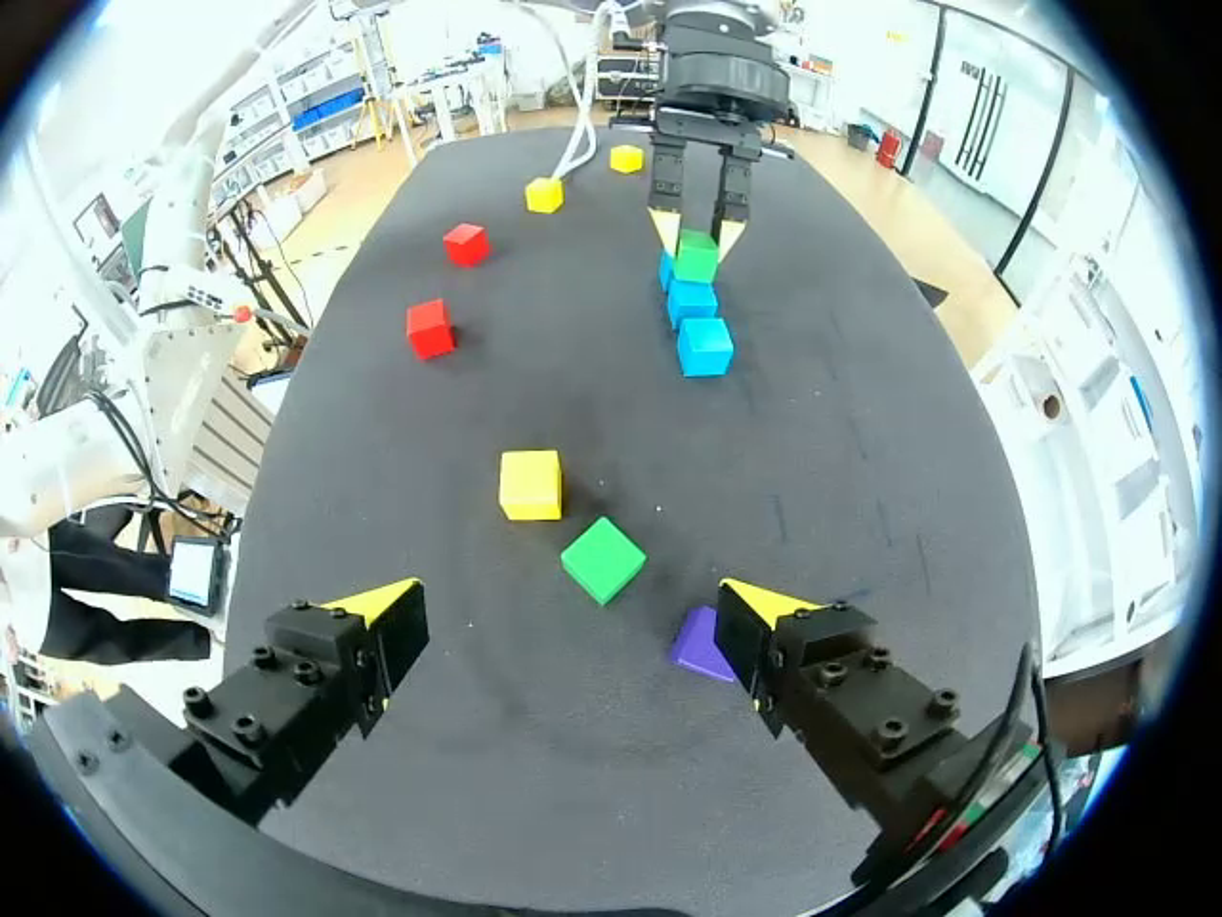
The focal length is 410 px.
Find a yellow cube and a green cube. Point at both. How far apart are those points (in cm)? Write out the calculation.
Yellow cube: at (527, 472), depth: about 21.0 cm
Green cube: at (604, 562), depth: about 18.6 cm
Gap across the image: about 5.7 cm
Depth gap = 21.0 - 18.6 = 2.4 cm
Distance = sqrt(gap across the image^2 + depth gap^2) = sqrt(5.7^2 + 2.4^2) = 6.2 cm
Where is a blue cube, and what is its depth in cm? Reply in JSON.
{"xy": [707, 344], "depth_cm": 25.2}
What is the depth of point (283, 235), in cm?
200.7
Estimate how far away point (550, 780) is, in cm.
15.6
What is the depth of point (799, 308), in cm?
31.0
